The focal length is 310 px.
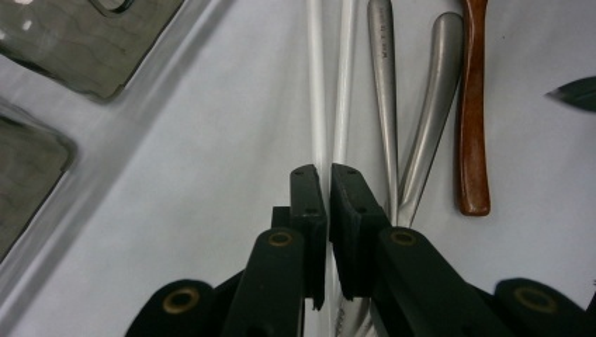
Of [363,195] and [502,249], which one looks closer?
[363,195]

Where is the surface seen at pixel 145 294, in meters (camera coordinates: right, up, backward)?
(-0.074, -0.061, -0.146)

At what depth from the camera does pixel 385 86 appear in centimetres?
15.7

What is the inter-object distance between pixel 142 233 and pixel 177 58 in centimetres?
9.2

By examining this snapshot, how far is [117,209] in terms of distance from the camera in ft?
0.493

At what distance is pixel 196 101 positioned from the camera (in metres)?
0.158

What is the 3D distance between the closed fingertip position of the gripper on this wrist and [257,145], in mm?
55

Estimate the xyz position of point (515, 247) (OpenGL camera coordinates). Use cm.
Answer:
(11.0, -4.0, -15.4)

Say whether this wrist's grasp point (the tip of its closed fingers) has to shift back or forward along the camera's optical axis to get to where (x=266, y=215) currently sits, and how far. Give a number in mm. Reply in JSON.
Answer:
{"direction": "forward", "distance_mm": 38}

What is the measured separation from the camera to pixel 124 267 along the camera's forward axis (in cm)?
14.7

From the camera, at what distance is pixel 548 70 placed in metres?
0.165

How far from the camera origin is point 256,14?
0.538 feet

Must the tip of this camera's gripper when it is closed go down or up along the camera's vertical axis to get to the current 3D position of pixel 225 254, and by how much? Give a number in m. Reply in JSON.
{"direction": "down", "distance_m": 0.035}

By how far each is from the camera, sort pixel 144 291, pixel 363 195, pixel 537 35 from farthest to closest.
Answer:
1. pixel 537 35
2. pixel 144 291
3. pixel 363 195

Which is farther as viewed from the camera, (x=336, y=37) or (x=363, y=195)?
(x=336, y=37)

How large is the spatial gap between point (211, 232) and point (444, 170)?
12.2cm

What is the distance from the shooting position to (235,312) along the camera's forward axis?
0.049 metres

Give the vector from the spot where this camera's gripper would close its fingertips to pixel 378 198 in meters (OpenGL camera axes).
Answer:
(0.031, -0.008, -0.041)

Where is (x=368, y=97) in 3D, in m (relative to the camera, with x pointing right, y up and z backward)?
(0.037, 0.037, -0.160)

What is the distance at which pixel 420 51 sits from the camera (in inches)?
6.45

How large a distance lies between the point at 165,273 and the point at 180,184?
0.043 metres

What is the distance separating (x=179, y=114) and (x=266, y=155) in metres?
0.050

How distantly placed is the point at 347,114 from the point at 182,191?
0.093 metres

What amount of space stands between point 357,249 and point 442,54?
0.134m

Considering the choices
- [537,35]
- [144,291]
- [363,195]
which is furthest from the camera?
[537,35]

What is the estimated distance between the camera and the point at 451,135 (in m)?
0.159
